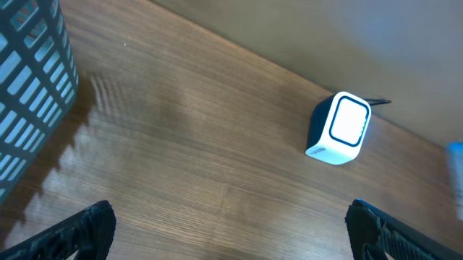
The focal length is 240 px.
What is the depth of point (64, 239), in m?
0.068
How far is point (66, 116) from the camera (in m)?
0.349
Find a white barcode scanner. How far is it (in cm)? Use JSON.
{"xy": [341, 115], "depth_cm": 42.6}
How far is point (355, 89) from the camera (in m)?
0.514
